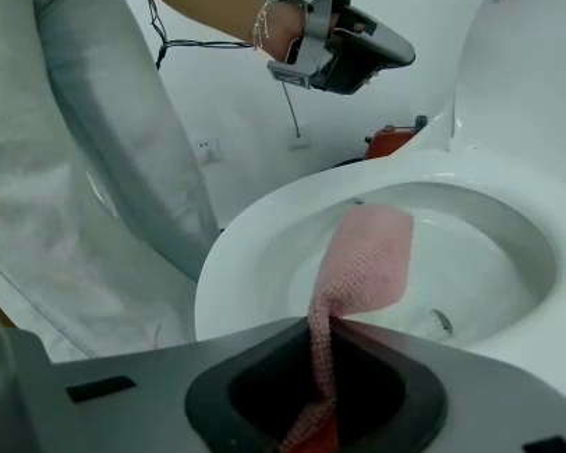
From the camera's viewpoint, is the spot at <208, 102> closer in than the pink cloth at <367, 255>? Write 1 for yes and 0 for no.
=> 0
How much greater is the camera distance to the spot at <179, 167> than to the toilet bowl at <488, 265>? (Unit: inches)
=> 4.6 in
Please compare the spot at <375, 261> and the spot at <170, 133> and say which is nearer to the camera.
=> the spot at <375, 261>
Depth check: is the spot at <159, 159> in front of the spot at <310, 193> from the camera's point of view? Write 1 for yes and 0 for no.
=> 0
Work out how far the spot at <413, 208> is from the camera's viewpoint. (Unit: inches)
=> 11.8 in
